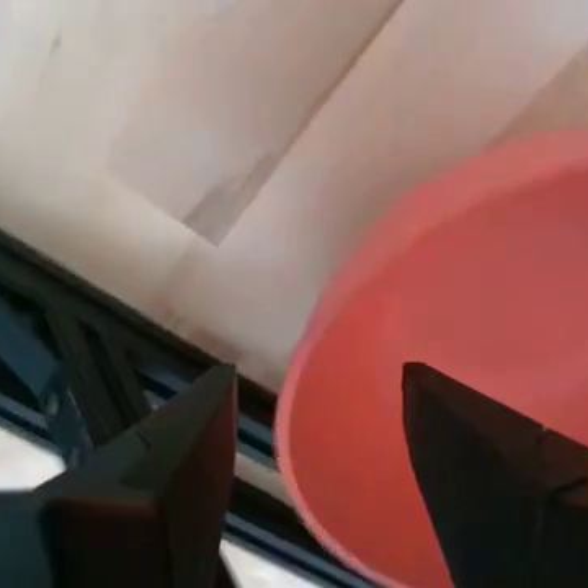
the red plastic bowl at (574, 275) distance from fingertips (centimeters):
10.6
